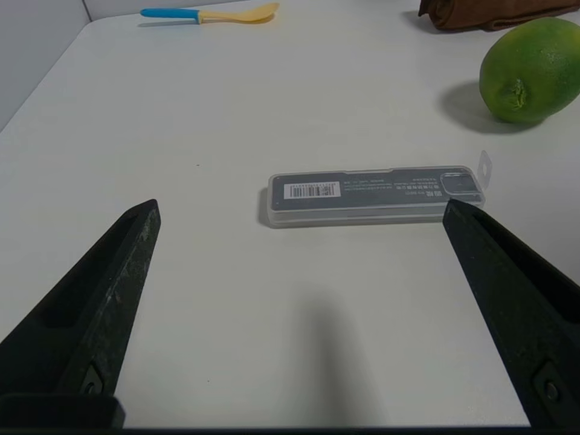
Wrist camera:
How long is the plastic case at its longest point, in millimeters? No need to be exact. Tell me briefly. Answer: 123 mm.
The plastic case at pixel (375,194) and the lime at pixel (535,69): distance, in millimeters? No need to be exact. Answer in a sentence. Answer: They're about 135 mm apart.
